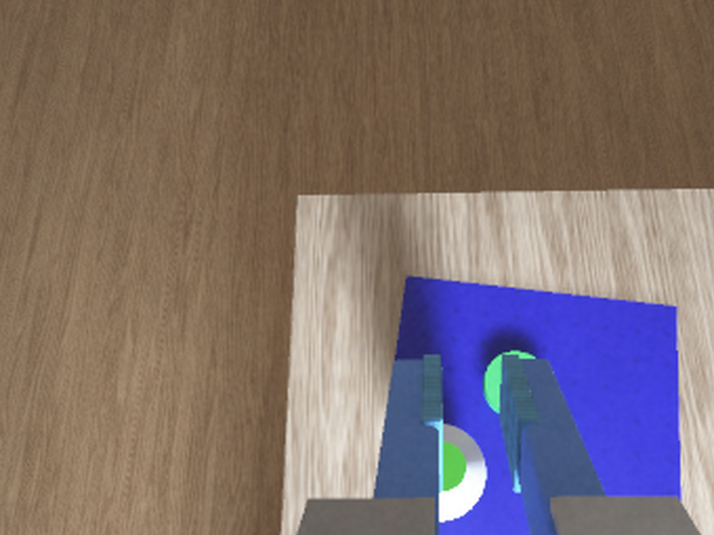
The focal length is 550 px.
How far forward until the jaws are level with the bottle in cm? Close to 14 centimeters.
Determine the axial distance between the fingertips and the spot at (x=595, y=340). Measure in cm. 38 centimeters or so.
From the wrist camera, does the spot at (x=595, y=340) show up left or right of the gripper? I'd say right.
